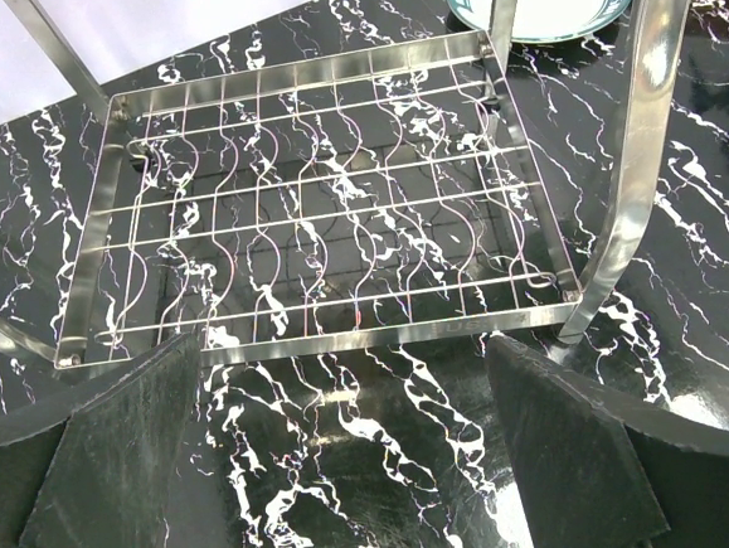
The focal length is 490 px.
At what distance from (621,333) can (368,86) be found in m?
0.361

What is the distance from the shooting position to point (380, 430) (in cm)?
36.3

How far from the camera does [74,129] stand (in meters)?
0.579

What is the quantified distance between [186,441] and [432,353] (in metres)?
0.204

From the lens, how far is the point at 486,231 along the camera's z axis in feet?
1.433

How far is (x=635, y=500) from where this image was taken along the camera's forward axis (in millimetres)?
75

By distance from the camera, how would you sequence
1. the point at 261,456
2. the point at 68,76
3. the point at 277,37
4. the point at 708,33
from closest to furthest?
the point at 261,456 → the point at 68,76 → the point at 708,33 → the point at 277,37

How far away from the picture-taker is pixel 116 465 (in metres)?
0.092

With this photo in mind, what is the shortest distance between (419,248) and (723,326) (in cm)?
23.9

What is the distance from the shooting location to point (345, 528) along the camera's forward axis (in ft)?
1.091

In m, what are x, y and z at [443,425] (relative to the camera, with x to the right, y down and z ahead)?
(0.058, 0.111, 0.359)

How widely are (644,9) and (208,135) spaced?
1.462 ft

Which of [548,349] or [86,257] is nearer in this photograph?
[548,349]

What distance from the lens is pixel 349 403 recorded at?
0.375 m

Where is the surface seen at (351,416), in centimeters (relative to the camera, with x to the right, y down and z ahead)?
(-1.0, 10.8, 37.0)

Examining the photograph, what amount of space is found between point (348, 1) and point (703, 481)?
0.684m

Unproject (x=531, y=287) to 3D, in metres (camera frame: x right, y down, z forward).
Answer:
(0.137, 0.012, 0.405)

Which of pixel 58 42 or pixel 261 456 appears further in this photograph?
pixel 58 42

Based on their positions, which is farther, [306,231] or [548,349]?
[306,231]

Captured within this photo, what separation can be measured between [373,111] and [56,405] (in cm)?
48.6

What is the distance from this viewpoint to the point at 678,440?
0.235ft

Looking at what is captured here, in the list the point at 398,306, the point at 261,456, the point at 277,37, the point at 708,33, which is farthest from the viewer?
the point at 277,37

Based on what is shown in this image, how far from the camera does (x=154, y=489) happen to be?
4.31 inches
